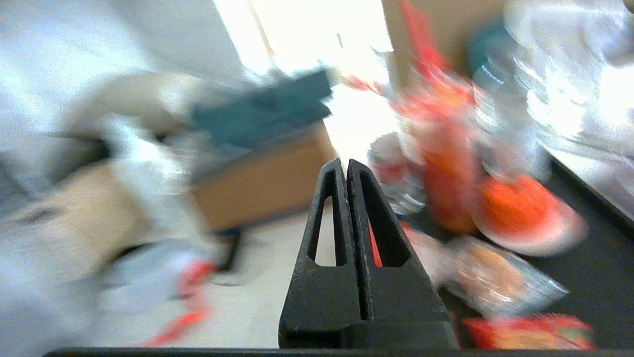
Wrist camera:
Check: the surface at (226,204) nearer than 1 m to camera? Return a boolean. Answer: true
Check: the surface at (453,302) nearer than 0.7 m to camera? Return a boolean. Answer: true
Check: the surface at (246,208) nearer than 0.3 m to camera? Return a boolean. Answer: false
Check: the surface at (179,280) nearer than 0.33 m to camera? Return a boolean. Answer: false
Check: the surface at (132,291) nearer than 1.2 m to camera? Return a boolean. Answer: true
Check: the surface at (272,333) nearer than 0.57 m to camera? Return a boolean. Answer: true
